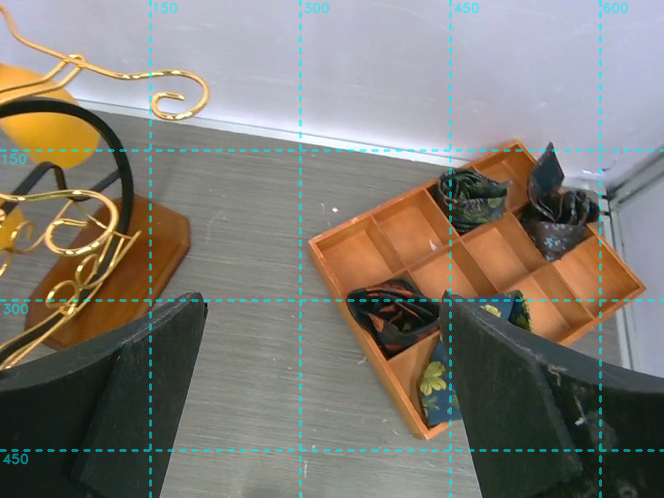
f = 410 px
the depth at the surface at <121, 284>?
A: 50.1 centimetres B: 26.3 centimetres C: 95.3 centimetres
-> A
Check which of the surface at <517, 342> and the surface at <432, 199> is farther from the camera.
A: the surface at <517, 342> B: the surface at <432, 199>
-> B
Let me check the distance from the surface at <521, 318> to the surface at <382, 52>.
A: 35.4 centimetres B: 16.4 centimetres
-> A
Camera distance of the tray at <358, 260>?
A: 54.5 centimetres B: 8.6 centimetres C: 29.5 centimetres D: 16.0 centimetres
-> A
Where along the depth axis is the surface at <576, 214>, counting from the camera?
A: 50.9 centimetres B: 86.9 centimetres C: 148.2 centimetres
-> A
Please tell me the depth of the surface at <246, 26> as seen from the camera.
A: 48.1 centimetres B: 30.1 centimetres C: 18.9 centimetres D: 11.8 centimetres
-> A
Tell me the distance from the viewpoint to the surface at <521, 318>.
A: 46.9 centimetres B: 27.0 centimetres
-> A
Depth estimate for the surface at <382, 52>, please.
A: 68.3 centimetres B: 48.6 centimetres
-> B
